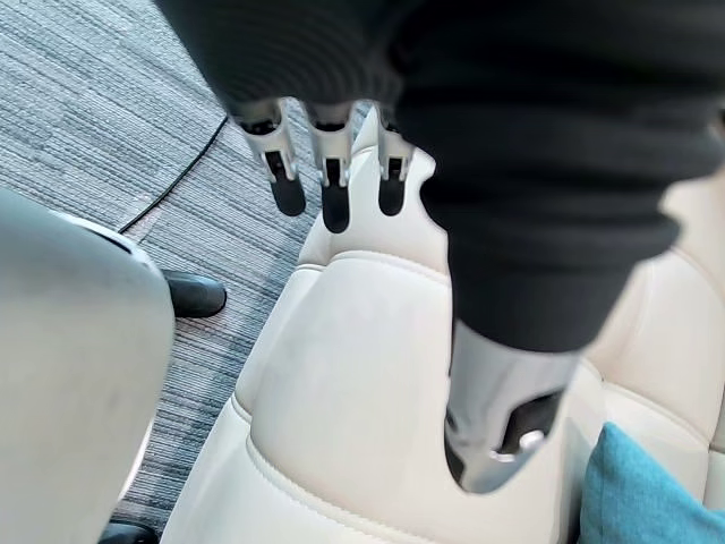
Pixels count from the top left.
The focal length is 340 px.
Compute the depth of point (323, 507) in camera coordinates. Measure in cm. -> Roughly 24.5 cm.
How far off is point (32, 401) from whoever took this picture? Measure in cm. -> Roughly 15.0 cm.
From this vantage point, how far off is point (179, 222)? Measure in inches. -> Roughly 22.1 in.
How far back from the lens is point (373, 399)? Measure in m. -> Roughly 0.266 m.
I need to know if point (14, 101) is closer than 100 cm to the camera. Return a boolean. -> True
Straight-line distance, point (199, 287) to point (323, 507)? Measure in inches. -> Roughly 16.4 in.
